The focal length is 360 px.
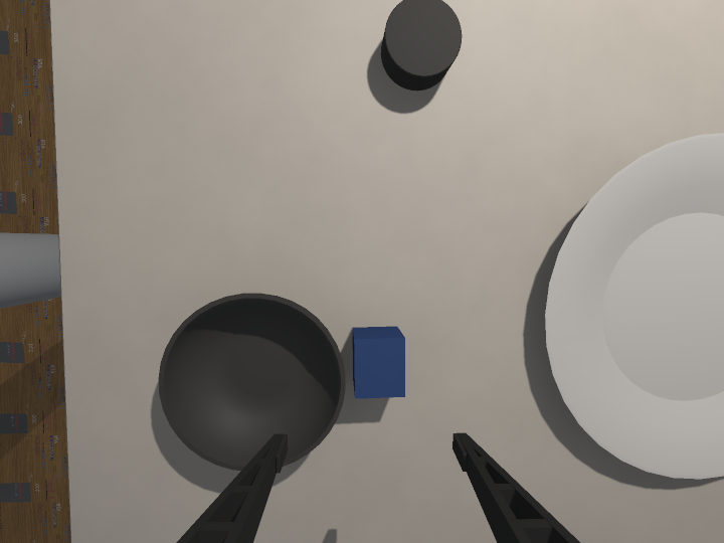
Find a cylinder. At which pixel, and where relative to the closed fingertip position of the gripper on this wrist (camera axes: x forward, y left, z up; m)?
(420, 43), offset (0.077, -0.033, 0.212)

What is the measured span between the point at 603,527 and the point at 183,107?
44.4 centimetres

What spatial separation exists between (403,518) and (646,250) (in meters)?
0.270

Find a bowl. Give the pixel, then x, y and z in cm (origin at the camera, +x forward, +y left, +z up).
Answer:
(251,379), at (25.4, 7.8, -7.6)

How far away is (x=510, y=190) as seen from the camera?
10.19 inches

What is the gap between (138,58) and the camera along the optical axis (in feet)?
0.775

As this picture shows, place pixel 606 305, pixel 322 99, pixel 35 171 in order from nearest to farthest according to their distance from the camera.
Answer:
pixel 322 99, pixel 606 305, pixel 35 171

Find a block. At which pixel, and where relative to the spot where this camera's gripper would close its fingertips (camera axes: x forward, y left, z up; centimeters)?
(378, 362), offset (8.3, -0.7, 1.2)

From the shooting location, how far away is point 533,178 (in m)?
0.259

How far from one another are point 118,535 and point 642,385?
0.404 metres

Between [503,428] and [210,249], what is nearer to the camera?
[210,249]

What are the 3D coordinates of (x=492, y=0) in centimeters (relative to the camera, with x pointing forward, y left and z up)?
(24.7, -8.9, 18.6)

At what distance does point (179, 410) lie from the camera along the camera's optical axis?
229mm

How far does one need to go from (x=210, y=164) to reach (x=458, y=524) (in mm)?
323

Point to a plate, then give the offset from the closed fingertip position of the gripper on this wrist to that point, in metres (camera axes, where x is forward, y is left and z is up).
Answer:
(648, 312), offset (0.121, -0.210, 0.040)

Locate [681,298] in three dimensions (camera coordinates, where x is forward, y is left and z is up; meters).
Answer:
(0.270, -0.239, -0.020)

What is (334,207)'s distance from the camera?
0.827 feet

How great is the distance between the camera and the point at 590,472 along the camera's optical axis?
0.282 metres

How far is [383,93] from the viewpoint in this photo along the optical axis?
248 mm

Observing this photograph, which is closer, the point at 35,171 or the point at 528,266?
the point at 528,266

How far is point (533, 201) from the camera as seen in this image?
0.261 m
